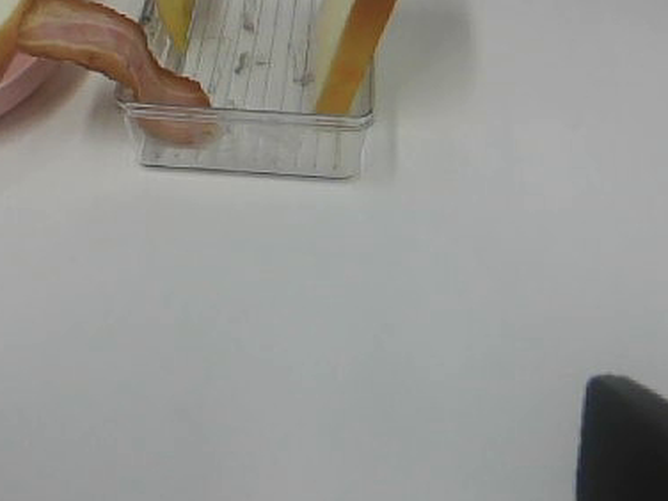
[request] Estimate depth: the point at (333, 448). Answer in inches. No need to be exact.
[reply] Roughly 15in.
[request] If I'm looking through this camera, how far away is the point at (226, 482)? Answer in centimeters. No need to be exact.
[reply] About 36cm from the camera.
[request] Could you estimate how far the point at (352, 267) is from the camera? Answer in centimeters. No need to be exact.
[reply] The camera is 43cm from the point at (352, 267).
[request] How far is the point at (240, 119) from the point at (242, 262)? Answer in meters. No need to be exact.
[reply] About 0.07m, straight-line.
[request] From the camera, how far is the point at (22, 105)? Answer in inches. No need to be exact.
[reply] Its depth is about 19in.
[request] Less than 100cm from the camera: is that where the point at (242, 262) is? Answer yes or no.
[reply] Yes
